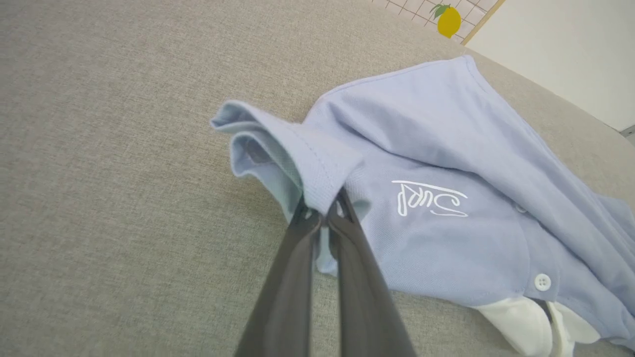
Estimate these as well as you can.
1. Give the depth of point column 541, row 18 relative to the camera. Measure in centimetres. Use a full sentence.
Point column 541, row 18 has a depth from the camera of 86.9 centimeters.
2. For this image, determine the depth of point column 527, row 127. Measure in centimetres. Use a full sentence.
Point column 527, row 127 is at a depth of 28.4 centimeters.
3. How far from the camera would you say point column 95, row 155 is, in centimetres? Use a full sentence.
In camera coordinates, point column 95, row 155 has a depth of 15.0 centimeters.
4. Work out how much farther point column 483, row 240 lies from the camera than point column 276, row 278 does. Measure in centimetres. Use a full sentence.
The offset in depth of point column 483, row 240 relative to point column 276, row 278 is 11.7 centimeters.
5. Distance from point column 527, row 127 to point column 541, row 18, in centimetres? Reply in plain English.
Straight-line distance, point column 541, row 18 to point column 527, row 127: 99.2 centimeters.
